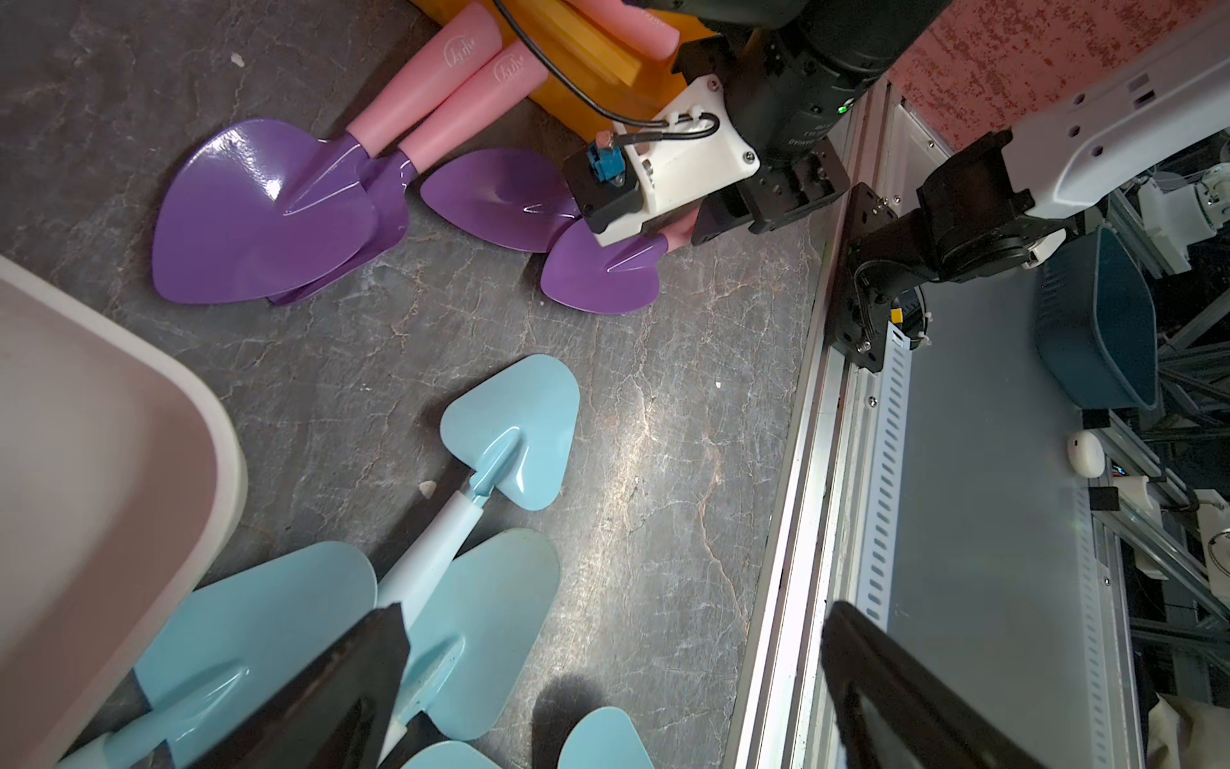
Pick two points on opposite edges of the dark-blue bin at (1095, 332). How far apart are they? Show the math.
Real span: about 23.3 cm
Edges: (1096, 230), (1096, 407)
Apparent span = 407 - 230 = 177 px
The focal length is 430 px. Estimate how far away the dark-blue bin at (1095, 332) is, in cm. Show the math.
Distance from the camera = focal length * real span / apparent span = 430 * 23.3 / 177 = 56.6 cm
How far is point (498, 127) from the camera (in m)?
0.298
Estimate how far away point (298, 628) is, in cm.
18.2
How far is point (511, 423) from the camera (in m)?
0.234
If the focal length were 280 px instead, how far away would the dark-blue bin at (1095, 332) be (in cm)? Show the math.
Distance from the camera = focal length * real span / apparent span = 280 * 23.3 / 177 = 36.9 cm
